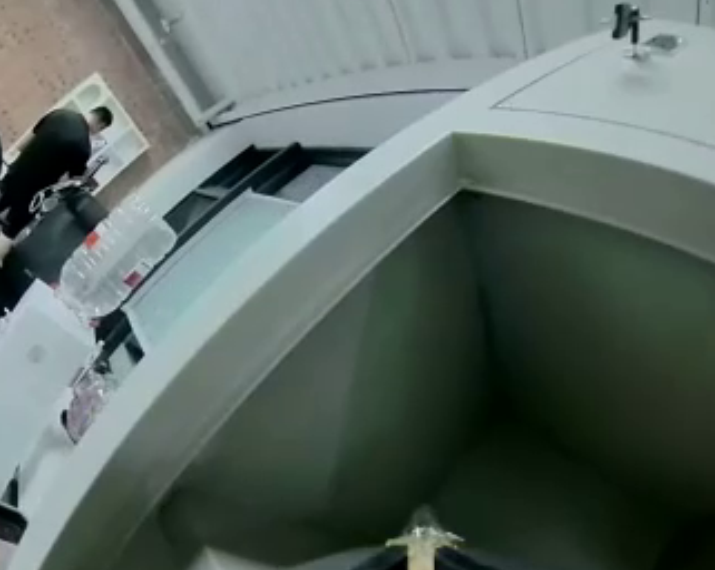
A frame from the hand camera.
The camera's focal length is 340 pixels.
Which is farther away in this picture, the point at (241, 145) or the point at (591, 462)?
the point at (241, 145)
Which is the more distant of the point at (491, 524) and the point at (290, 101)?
the point at (290, 101)
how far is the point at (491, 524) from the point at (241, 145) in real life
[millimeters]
3882 mm
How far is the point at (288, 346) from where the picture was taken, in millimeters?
129 mm
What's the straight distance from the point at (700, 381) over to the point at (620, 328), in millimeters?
51 mm
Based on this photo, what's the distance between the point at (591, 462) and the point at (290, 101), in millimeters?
3076 mm
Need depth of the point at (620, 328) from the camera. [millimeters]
138 mm
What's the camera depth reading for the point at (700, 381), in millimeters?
109 mm
